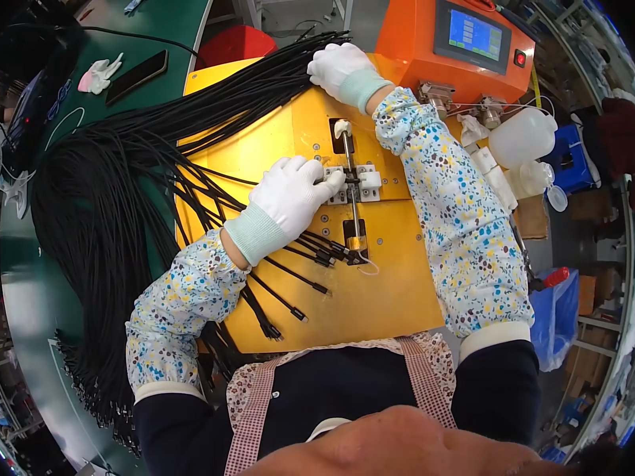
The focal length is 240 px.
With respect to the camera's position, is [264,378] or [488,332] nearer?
[488,332]

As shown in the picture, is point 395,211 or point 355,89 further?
point 395,211

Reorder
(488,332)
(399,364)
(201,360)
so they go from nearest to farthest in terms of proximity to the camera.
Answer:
1. (488,332)
2. (399,364)
3. (201,360)

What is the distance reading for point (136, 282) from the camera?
28.1 cm

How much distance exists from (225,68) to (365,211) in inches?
13.61

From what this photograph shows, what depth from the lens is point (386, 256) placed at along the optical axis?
0.323 metres

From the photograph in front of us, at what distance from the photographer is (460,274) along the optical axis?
0.728ft

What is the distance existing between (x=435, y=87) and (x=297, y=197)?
0.867 feet

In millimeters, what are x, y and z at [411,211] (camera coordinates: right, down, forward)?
(135, -39, 332)

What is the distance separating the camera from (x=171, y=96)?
0.317 m

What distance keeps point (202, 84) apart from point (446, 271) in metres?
0.466

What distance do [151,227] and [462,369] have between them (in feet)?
1.394

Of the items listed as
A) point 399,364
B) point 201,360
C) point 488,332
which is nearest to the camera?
point 488,332

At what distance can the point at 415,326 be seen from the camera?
32.6 centimetres

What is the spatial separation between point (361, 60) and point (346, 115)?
9.9cm

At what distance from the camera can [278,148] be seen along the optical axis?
0.323 meters

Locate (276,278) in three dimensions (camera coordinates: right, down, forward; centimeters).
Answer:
(-5.3, 5.3, 31.3)

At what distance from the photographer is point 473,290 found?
0.190 metres

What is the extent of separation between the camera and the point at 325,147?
328mm

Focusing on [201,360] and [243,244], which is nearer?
[243,244]

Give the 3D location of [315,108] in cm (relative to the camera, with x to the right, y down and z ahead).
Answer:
(-0.1, -19.6, 33.1)

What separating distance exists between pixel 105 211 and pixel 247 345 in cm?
31.0

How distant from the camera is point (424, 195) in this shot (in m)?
0.264
